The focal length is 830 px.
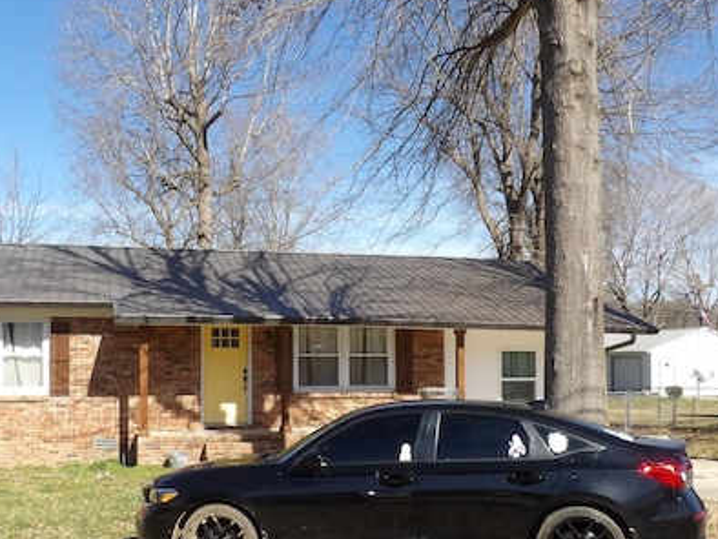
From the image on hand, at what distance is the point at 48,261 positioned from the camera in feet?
51.2

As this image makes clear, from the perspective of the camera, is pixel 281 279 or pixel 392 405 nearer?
pixel 392 405

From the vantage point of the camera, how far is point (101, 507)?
9.34m

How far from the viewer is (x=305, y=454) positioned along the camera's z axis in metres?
6.31

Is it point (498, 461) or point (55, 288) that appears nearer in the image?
point (498, 461)

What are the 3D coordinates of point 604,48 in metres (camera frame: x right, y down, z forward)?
(3.16, -2.85, 11.41)

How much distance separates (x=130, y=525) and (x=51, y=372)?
5.99 metres

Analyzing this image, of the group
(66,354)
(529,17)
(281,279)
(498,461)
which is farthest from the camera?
(281,279)

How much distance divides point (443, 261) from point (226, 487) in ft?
42.1

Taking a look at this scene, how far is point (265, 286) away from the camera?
15356mm

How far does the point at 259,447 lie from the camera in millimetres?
13331

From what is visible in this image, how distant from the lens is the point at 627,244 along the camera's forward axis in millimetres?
48974

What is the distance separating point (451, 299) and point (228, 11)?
7723 mm

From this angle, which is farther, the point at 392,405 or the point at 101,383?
the point at 101,383

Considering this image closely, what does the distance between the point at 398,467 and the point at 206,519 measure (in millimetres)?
1521

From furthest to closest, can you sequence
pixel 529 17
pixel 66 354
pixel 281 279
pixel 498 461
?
1. pixel 281 279
2. pixel 66 354
3. pixel 529 17
4. pixel 498 461

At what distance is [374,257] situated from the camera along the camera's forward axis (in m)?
18.1

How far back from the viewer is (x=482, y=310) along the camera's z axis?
15170 millimetres

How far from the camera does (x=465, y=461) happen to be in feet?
20.1

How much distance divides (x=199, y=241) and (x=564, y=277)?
1982 cm

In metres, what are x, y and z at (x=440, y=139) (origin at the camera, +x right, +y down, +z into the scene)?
(1.02, -1.66, 10.99)

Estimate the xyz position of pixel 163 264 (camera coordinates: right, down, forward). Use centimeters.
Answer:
(-388, -9, 1632)

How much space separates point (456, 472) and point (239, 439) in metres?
7.80
